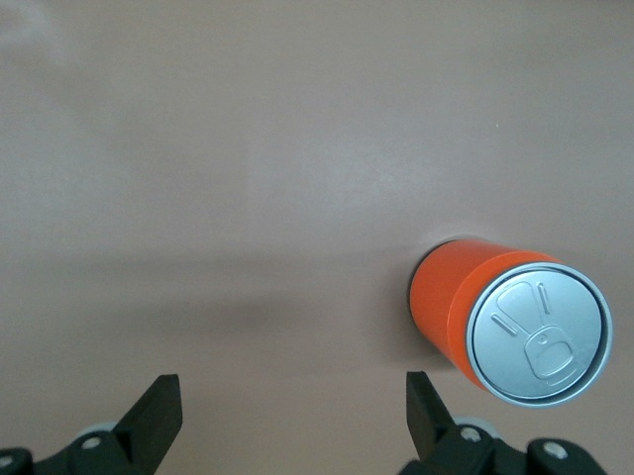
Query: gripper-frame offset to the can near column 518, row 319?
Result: right 231 millimeters / down 57 millimeters / forward 247 millimeters
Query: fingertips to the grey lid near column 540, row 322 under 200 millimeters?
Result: no
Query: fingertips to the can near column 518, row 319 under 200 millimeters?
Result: no
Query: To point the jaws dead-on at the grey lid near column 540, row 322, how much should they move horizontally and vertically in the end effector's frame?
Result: right 256 millimeters / down 61 millimeters
